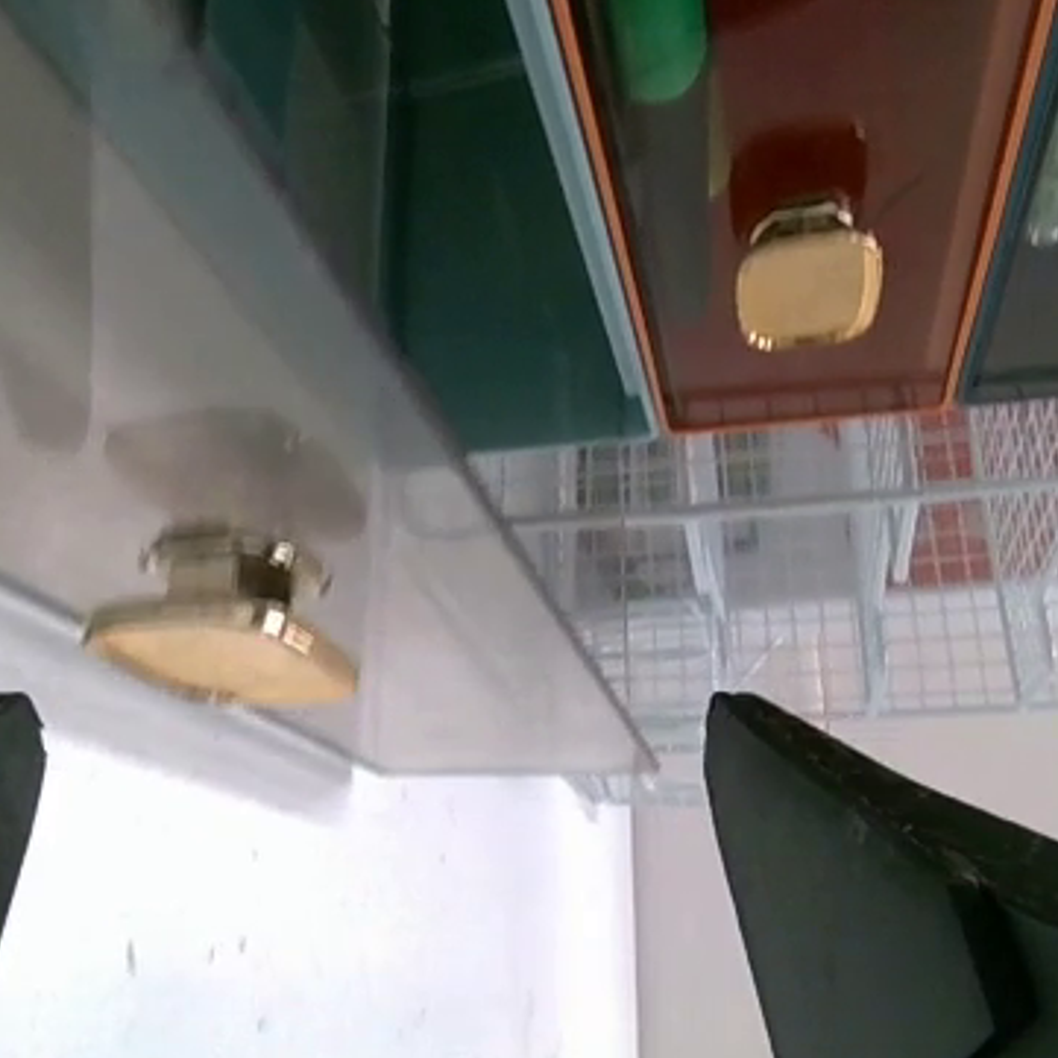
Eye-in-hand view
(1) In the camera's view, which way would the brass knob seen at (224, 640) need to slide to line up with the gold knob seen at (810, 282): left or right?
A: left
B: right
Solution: B: right
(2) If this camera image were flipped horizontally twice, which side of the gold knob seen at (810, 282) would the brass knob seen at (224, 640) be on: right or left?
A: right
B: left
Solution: B: left
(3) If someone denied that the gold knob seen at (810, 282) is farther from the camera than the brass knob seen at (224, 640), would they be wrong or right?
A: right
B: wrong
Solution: B: wrong
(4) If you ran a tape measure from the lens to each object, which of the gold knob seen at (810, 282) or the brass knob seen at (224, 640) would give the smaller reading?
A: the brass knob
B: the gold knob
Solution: A: the brass knob
